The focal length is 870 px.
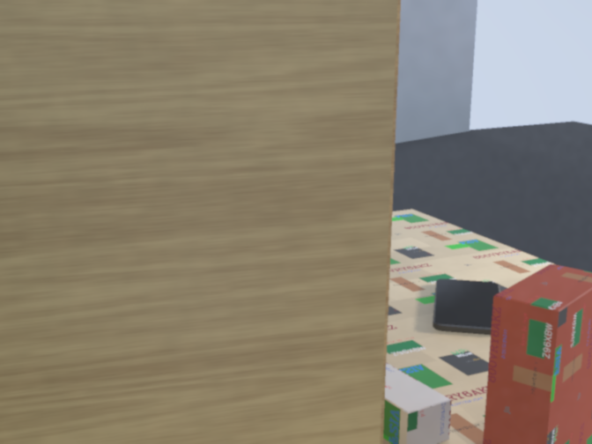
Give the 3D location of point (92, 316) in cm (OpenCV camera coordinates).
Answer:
(-9.7, 4.5, 41.3)

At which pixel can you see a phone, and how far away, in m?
(464, 306), 0.972 m

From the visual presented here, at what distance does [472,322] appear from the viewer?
3.032 ft

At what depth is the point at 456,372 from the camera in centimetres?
82.5

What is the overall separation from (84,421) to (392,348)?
494 mm

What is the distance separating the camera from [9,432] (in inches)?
16.29

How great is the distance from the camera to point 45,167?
38.9 cm

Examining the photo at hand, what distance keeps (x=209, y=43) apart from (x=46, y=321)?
0.494 feet

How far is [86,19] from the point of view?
0.38 m

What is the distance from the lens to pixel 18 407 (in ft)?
1.35

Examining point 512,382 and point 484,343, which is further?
point 484,343

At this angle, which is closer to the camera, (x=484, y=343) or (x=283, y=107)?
(x=283, y=107)

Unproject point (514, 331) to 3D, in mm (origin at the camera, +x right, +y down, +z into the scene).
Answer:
(134, 67, 544)

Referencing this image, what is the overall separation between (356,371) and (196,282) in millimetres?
104

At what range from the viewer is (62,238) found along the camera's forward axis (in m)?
0.40

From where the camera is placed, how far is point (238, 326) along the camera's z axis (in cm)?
44.0

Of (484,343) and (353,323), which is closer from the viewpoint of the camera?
(353,323)

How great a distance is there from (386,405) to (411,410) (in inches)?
1.00
